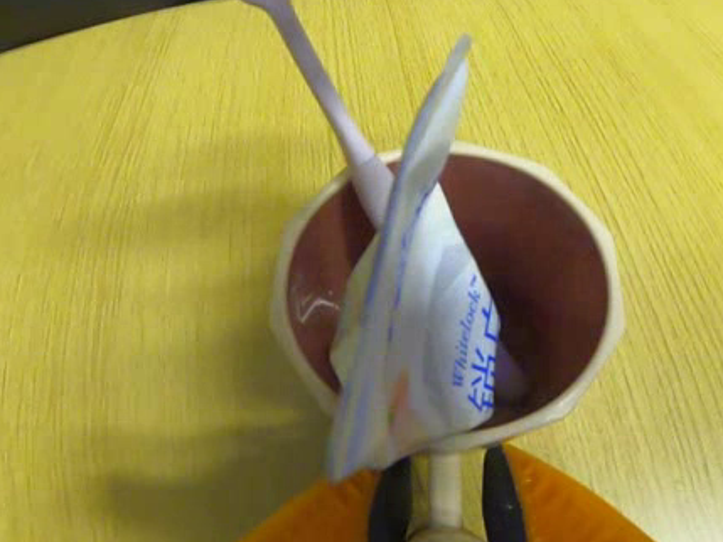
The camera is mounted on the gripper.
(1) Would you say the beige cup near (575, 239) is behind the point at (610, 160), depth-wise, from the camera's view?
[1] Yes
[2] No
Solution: [2] No
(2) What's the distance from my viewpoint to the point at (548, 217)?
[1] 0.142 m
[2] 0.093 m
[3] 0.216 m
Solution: [1] 0.142 m
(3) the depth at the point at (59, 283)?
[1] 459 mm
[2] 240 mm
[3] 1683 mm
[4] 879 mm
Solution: [2] 240 mm
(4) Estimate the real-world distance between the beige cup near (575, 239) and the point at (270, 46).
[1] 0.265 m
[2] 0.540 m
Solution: [1] 0.265 m
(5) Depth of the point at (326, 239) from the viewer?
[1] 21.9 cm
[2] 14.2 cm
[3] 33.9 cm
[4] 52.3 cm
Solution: [2] 14.2 cm
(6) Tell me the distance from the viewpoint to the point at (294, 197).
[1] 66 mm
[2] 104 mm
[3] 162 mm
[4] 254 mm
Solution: [4] 254 mm
